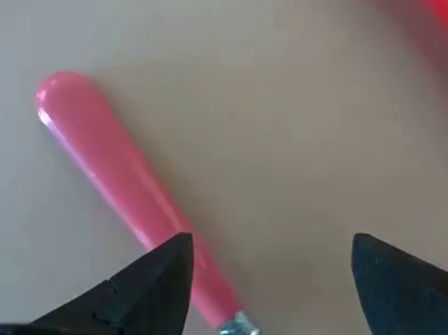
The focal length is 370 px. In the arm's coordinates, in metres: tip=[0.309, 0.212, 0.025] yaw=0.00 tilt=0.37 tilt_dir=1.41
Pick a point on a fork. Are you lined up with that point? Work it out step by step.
Fork: pixel (116, 193)
Where the gripper would land: (264, 237)
Offset right in the image ~ -0.051 m
Offset up in the image ~ 0.016 m
Image right, in the arm's axes = (cos(yaw), sin(yaw)) = (cos(0.00), sin(0.00)) = (1.000, 0.000)
Image up, in the arm's axes = (-sin(yaw), cos(yaw)) = (0.000, 1.000)
Move = offset right * image right + offset up * image up = -0.051 * (1.000, 0.000) + 0.016 * (0.000, 1.000) = (-0.051, 0.016) m
New position = tip + move = (0.309, 0.212) + (-0.051, 0.016) = (0.258, 0.228) m
Distance to move = sqrt((-0.051)**2 + 0.016**2) = 0.053 m
Lined up (within 0.02 m)? 0.053 >= 0.02, so no
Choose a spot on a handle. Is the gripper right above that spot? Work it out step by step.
Handle: pixel (203, 284)
Where the gripper would land: (264, 237)
Offset right in the image ~ -0.022 m
Offset up in the image ~ -0.015 m
Image right, in the arm's axes = (cos(yaw), sin(yaw)) = (cos(0.00), sin(0.00)) = (1.000, 0.000)
Image up, in the arm's axes = (-sin(yaw), cos(yaw)) = (0.000, 1.000)
Move = offset right * image right + offset up * image up = -0.022 * (1.000, 0.000) + (-0.015) * (0.000, 1.000) = (-0.022, -0.015) m
New position = tip + move = (0.309, 0.212) + (-0.022, -0.015) = (0.287, 0.197) m
Distance to move = sqrt((-0.022)**2 + (-0.015)**2) = 0.027 m
Lined up (within 0.02 m)? 0.027 >= 0.02, so no
